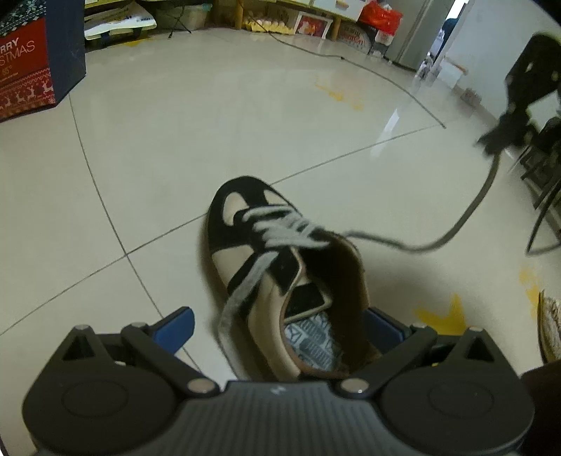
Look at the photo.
How much more remote from the camera is the surface at column 347, row 133 than the surface at column 325, row 336 (centimetres)?
The extra depth of the surface at column 347, row 133 over the surface at column 325, row 336 is 30 cm.
Quick one: the surface at column 79, row 175 or the surface at column 224, row 141, which is farther out from the camera?
Between the surface at column 224, row 141 and the surface at column 79, row 175, the greater distance from the camera belongs to the surface at column 224, row 141.
Guess how far the surface at column 139, row 408 is from the lens. Report lengths in centimetres.
The surface at column 139, row 408 lies at roughly 5 cm from the camera.
How far is the surface at column 330, row 143 from me, looking through this camera (centimetres)?
The depth of the surface at column 330, row 143 is 45 cm.
Report the depth value at the surface at column 200, row 146. Report lengths in centimetres.
Judging by eye, the surface at column 200, row 146 is 36 cm from the camera.
